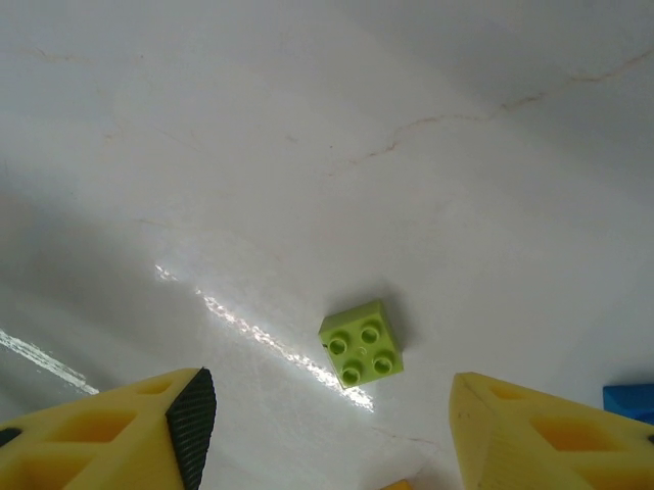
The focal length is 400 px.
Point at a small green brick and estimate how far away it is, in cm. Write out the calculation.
Position in the image: (360, 342)
Endpoints: (348, 310), (372, 380)
Size in pixels = √((372 - 348)² + (380 - 310)²) = 74 px
Physical size ≈ 3.5 cm
Depth = focal length × physical size / size in pixels = 400 × 3.5 / 74 = 18.9 cm
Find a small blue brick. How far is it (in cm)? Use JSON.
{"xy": [627, 400], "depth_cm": 18.5}
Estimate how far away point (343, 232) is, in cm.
19.8
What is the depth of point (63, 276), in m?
0.227
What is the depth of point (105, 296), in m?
0.225
